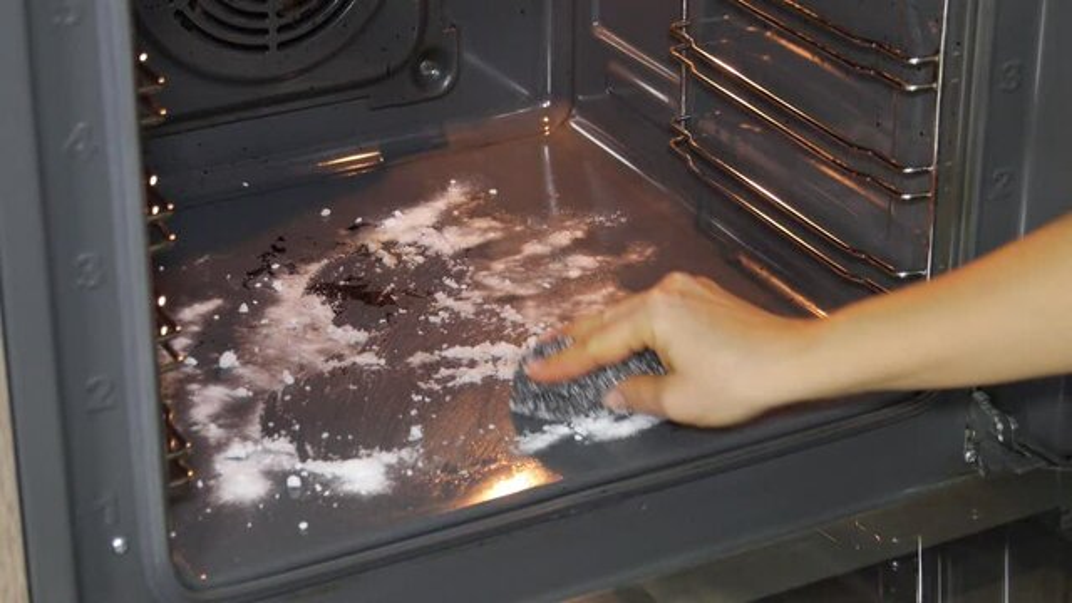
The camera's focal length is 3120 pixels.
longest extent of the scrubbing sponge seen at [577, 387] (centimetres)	9.0
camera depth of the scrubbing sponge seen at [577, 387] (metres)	1.788
